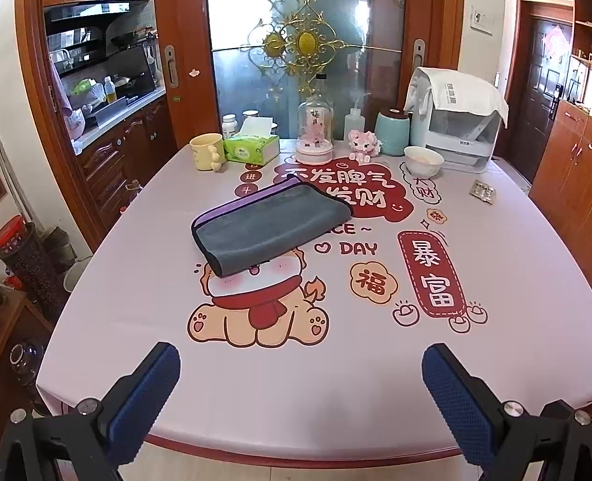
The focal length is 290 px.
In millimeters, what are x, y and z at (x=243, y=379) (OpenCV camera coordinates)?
(-70, 181, 345)

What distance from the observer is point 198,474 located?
2.454 feet

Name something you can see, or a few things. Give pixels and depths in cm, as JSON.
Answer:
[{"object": "towel", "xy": [268, 227], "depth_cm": 55.7}, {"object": "counter", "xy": [346, 396], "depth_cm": 32.5}, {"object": "mug", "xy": [207, 150], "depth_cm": 72.8}]

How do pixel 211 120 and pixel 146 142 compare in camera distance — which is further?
pixel 146 142

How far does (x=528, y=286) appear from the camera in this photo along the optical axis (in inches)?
17.61

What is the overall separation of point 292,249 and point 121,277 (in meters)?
0.336

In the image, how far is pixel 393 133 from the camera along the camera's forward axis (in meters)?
0.799

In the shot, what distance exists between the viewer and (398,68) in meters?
0.787

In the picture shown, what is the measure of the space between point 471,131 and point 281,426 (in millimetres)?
875

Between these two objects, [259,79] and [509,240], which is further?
[259,79]

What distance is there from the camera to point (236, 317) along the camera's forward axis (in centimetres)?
42.0

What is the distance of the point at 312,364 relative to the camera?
361 millimetres

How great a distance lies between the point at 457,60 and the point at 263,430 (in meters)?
1.075

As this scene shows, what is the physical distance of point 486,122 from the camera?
67.1cm

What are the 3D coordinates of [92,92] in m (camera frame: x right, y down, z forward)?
(-1.246, -0.945, 1.293)

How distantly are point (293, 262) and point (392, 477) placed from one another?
89.9 cm

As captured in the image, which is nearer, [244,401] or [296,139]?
[244,401]

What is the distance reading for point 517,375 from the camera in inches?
12.39
